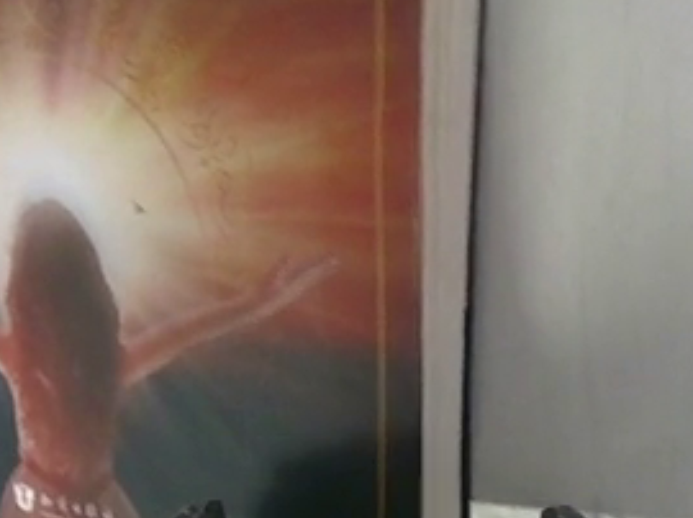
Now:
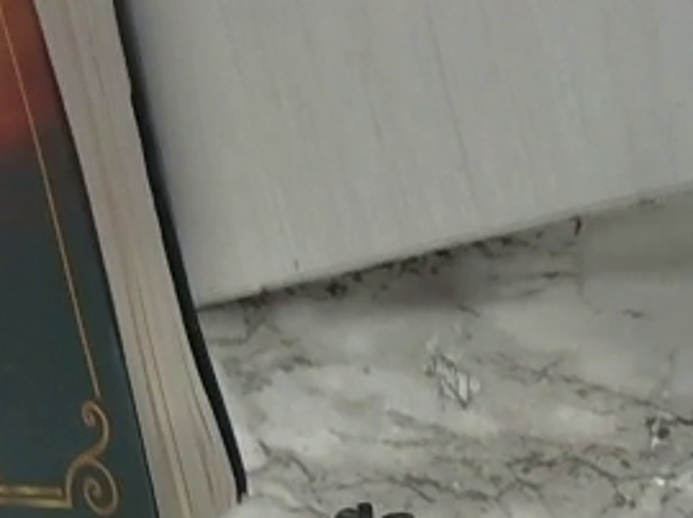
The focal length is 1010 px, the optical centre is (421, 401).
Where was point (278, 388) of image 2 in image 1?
hidden
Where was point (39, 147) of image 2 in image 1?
[382, 361]
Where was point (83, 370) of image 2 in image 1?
out of view
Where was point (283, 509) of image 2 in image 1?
out of view
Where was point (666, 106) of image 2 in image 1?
out of view
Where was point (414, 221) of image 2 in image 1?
out of view
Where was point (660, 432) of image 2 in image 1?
out of view
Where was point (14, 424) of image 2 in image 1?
out of view
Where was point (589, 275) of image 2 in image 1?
out of view
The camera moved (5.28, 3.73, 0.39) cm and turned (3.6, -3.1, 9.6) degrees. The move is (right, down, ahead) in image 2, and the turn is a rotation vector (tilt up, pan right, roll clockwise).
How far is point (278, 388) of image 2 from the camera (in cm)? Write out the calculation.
Match in image 1: hidden, so can't triangulate
Depth ≈ 22.8 cm
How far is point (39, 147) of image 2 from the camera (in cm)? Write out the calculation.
Match in image 1: (382, 361)
Lens distortion: small
Without the rotation = (382, 361) rotated by (-3.6, 3.1, -9.6) degrees = (436, 427)
Disparity in x = 436 - 39 = 397 px
Pixels from centre = 436 - 421 = 15 px
Depth = (focal length * move right - pixels from centre * move ahead) / disparity = (1010 * 5.28 - 15 * 0.39) / 397 = (5332.8 - 5.85) / 397 = 5326.95 / 397 = 13.4 cm
